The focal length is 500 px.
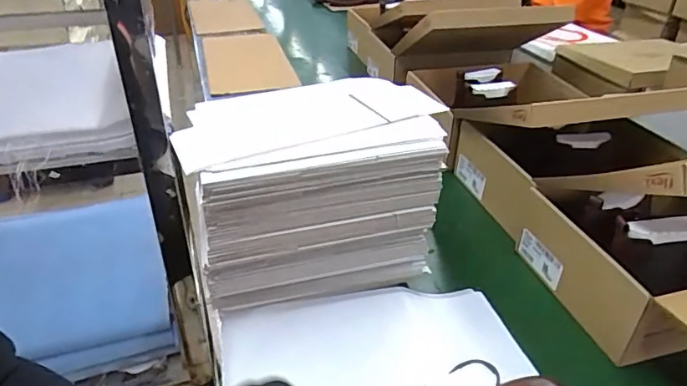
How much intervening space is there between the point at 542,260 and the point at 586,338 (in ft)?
0.433

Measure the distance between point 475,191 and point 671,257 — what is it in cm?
37.8

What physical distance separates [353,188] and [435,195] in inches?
4.88

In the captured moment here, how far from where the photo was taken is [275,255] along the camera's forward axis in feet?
2.080

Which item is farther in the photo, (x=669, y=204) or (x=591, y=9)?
(x=591, y=9)

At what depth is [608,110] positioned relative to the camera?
799 mm

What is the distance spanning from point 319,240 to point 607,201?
1.334 ft

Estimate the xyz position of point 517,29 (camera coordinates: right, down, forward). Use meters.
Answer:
(0.401, -0.376, 1.151)

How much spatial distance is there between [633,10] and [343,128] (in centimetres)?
228.3

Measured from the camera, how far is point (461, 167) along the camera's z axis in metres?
1.020

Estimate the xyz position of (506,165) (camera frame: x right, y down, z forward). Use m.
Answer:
(0.341, -0.058, 1.043)

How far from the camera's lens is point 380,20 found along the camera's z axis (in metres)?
1.445

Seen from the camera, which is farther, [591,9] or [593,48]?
[591,9]

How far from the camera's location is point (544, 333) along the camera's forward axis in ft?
2.424

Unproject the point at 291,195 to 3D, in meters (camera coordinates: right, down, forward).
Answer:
(-0.062, 0.002, 0.592)

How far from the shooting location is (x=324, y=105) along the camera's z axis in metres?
0.720

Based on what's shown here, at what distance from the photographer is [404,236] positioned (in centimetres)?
67.6

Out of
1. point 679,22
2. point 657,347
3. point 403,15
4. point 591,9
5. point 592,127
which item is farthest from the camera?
point 679,22

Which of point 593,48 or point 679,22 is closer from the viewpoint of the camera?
point 593,48

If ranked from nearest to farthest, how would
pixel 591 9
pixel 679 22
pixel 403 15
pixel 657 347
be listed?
pixel 657 347 < pixel 403 15 < pixel 591 9 < pixel 679 22

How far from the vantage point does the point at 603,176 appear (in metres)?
0.665

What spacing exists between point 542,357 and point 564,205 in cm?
22.4

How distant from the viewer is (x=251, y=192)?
0.580 metres
